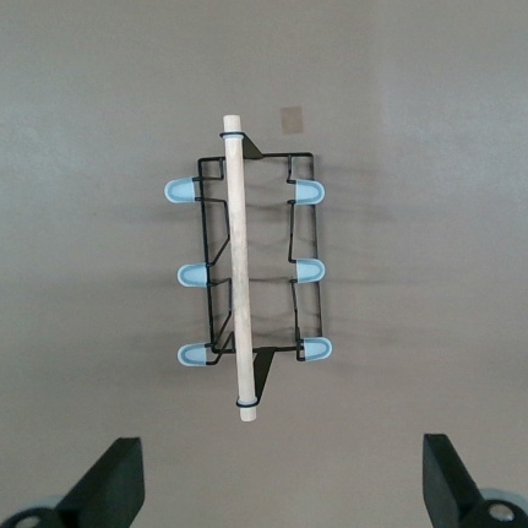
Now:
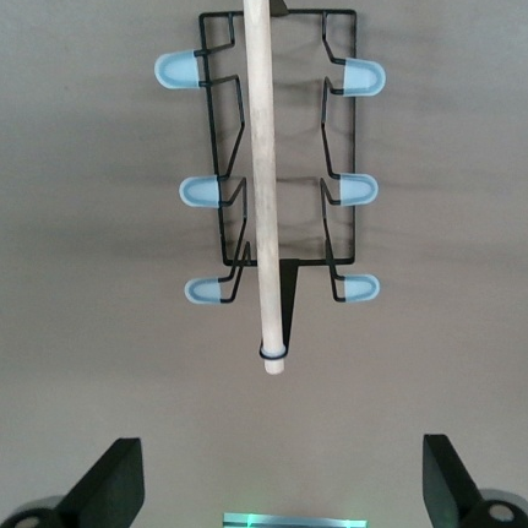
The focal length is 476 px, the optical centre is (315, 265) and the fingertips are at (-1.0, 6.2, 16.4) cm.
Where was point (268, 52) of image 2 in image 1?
[242, 176]
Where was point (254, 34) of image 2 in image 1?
[231, 165]
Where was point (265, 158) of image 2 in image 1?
[239, 245]
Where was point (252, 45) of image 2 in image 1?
[230, 172]
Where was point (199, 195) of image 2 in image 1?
[192, 277]
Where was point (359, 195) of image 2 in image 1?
[311, 274]
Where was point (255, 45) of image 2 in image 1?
[232, 171]
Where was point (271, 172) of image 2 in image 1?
[244, 255]
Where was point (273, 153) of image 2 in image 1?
[246, 243]
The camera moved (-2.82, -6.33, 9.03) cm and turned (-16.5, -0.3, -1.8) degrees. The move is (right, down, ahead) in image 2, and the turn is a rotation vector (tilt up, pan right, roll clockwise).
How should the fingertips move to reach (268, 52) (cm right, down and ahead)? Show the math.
Same point in image 1: (242, 176)
Lens distortion: small, but there's too little parallax to triangulate reliably
Depth ~ 24.9 cm
Right of the camera = (x - centre x) * depth / focal length = (268 - 315) * 24.9 / 476 = -2.5 cm
Down from the camera = (y - centre y) * depth / focal length = (52 - 265) * 24.9 / 476 = -11.1 cm
Offset = (right, down, depth) - fingertips = (-2.5, -11.1, 24.9) - (-1.0, 6.2, 16.4) = (-1.5, -17.3, 8.5) cm
Would closing now pinch that exact spot? no
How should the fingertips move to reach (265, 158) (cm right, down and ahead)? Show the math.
Same point in image 1: (239, 245)
Lens distortion: small
Without the rotation = (239, 245) rotated by (16.5, 0.3, 1.8) degrees = (240, 100)
Parallax in y = 100 - 158 = -58 px
Pixels from centre = 100 - 265 = -165 px
Depth = (focal length * move down - pixels from centre * move ahead) / parallax = (476 * (-6.33) - (-165) * 9.03) / (-58) = (-3013.08 - (-1489.95)) / (-58) = -1523.13 / (-58) = 26.3 cm
Right of the camera = (x - centre x) * depth / focal length = (265 - 315) * 26.3 / 476 = -2.8 cm
Down from the camera = (y - centre y) * depth / focal length = (158 - 265) * 26.3 / 476 = -5.9 cm
Offset = (right, down, depth) - fingertips = (-2.8, -5.9, 26.3) - (-1.0, 6.2, 16.4) = (-1.8, -12.1, 9.9) cm
Would closing now pinch that exact spot? no
